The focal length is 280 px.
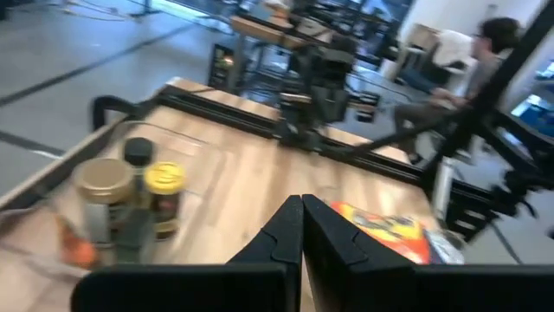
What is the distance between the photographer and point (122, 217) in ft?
1.158

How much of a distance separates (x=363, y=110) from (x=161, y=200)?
0.378 metres

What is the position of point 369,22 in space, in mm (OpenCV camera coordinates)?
(757, -1146, 2334)

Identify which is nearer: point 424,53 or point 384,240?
point 384,240

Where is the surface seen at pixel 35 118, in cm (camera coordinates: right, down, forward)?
(-157.5, -26.4, 179.6)

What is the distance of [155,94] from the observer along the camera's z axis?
702 mm

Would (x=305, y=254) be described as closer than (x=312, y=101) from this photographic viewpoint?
Yes

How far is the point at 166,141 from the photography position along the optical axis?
0.602 meters

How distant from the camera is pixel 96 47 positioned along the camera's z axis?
2.864m

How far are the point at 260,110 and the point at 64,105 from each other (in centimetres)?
189.7

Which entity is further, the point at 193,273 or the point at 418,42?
the point at 418,42

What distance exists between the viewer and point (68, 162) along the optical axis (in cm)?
45.8

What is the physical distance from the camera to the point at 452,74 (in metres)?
3.176

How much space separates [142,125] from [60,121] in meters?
1.688

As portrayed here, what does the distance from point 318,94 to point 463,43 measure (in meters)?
3.396

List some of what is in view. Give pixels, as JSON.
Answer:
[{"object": "person", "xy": [485, 52]}]

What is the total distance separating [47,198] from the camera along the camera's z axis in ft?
1.344

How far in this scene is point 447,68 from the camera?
10.469 ft
